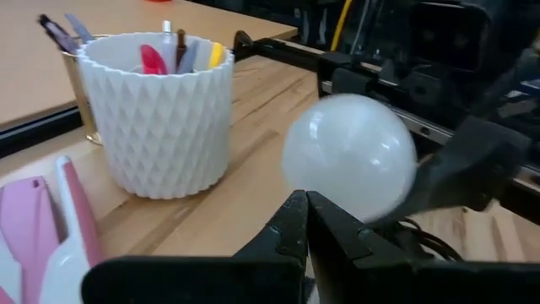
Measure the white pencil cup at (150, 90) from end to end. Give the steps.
Actual size: about 15.4 cm
Opposite edges: (149, 197), (152, 32)
Apparent size = sqrt((152 - 149)^2 + (197 - 32)^2) = 165 px
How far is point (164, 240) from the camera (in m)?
0.22
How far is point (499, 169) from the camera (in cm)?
13.9
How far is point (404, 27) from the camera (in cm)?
16.7
